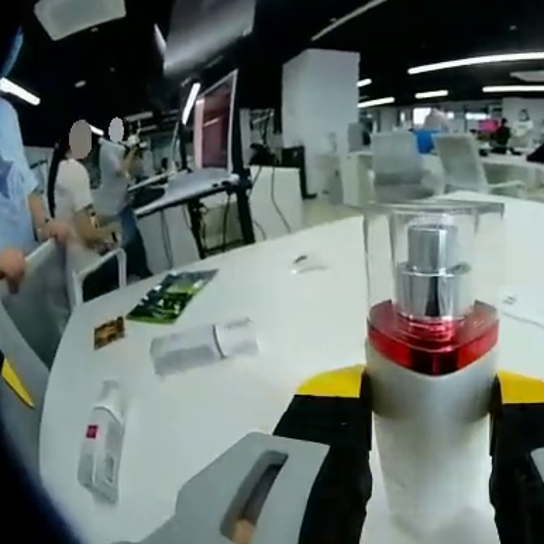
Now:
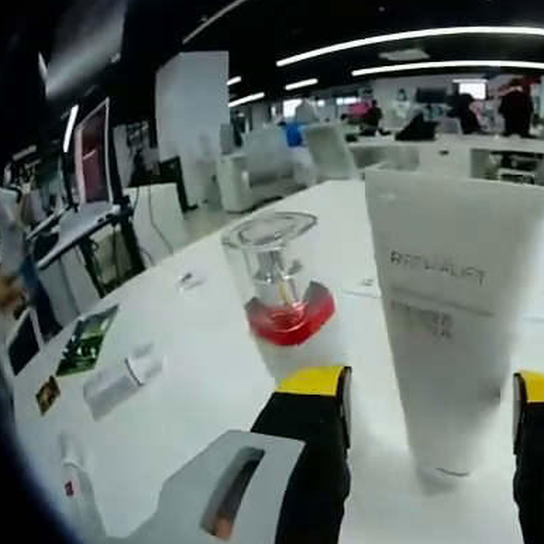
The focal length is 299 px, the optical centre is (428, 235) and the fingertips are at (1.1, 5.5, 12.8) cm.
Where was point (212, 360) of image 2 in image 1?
[317, 351]
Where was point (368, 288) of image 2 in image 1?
[509, 307]
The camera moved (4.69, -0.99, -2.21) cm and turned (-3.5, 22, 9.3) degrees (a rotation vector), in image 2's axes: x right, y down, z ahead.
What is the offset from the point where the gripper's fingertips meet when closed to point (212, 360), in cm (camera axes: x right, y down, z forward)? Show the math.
In image 1: (317, 351)
Lens distortion: too large to triangulate
Estimated depth ≈ 23.0 cm
Right of the camera ≈ -22.6 cm
Down from the camera ≈ 13.0 cm
From the fingertips = (right, down, depth) - fingertips = (-22.6, 13.0, 23.0) - (1.1, 5.5, 12.8) = (-23.7, 7.5, 10.2) cm
Is that point where the fingertips would close? no
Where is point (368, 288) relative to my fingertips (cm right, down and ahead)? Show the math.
In image 1: (509, 307)
Lens distortion: too large to triangulate
Estimated depth ≈ 37.4 cm
Right of the camera ≈ -7.7 cm
Down from the camera ≈ 6.8 cm
From the fingertips = (right, down, depth) - fingertips = (-7.7, 6.8, 37.4) - (1.1, 5.5, 12.8) = (-8.8, 1.3, 24.6) cm
Is that point where the fingertips would close? no
